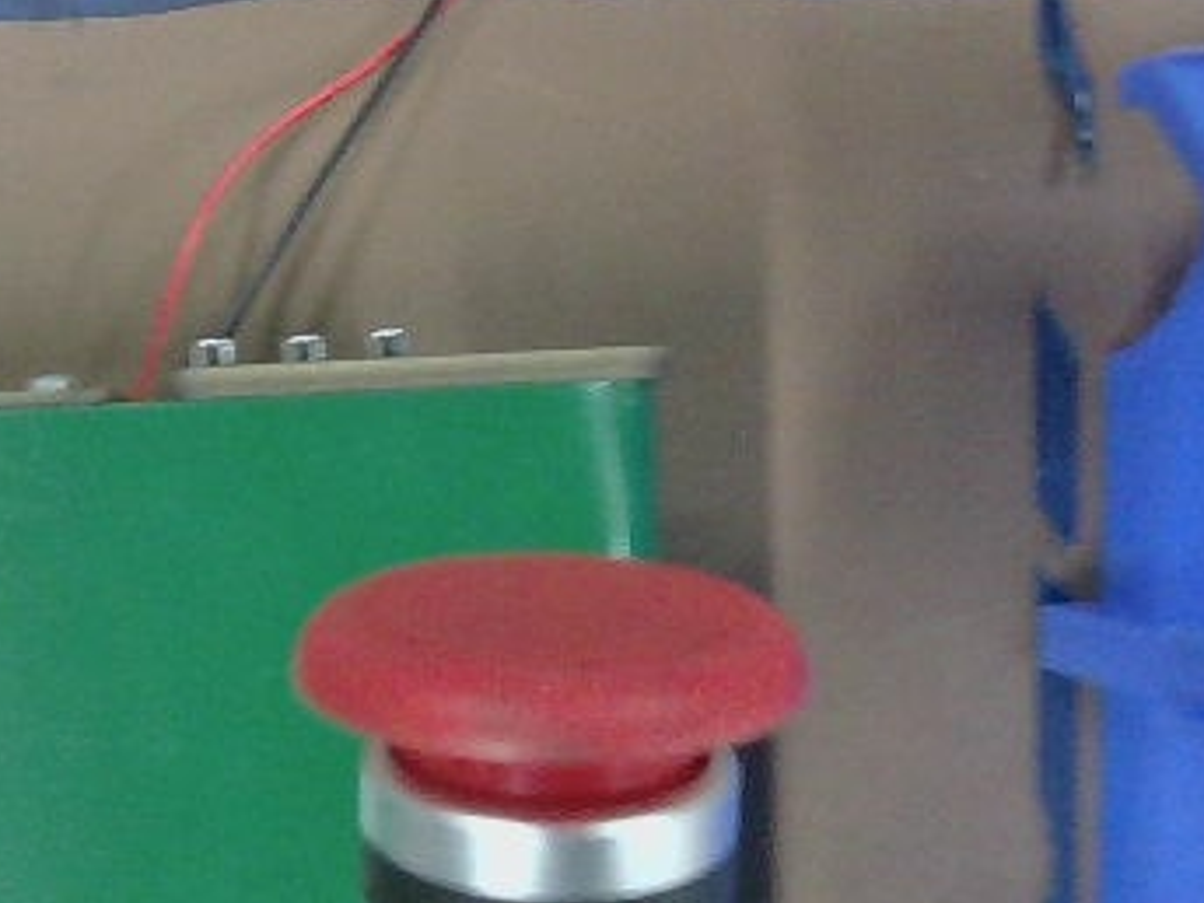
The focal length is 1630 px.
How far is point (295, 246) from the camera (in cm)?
32.4
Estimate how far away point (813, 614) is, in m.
0.339
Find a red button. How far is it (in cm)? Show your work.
Location: (537, 684)
Edges: (299, 684), (806, 684)
Size in the image = 806 - 299 = 507 px
Physical size ~ 4.3 cm
Distance = focal length * physical size / size in the image = 1630 * 4.3 / 507 = 13.8 cm
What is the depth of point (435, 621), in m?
0.141
